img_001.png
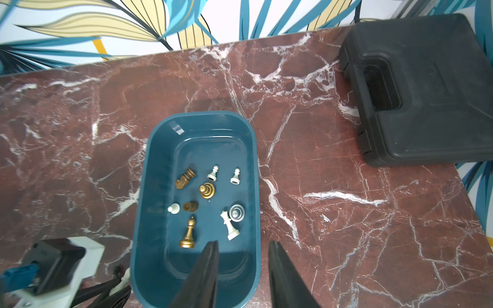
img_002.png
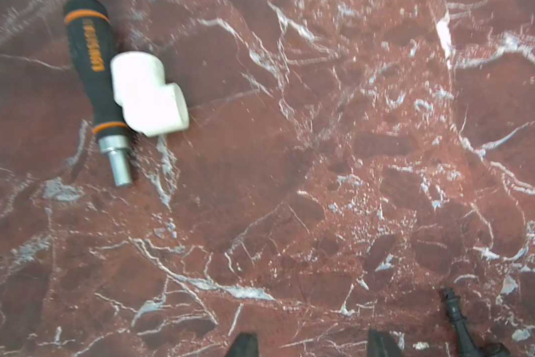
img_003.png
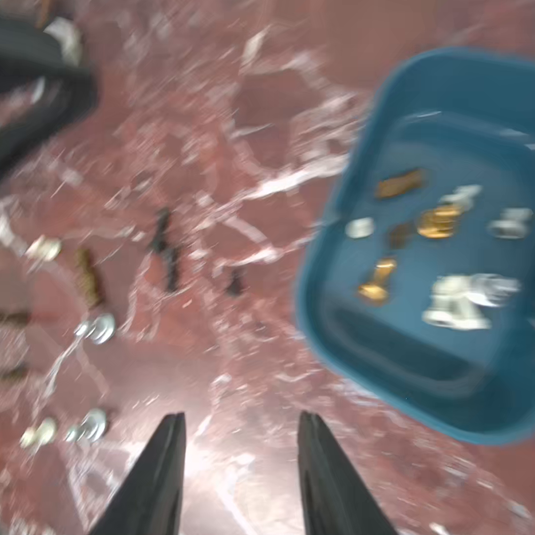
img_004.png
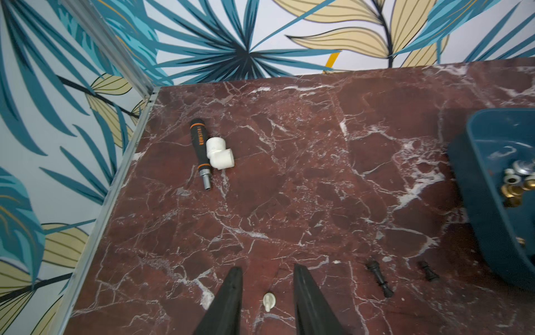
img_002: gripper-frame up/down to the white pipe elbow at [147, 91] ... up 0.5 in
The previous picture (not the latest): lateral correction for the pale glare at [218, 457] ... left
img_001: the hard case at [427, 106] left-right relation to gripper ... right
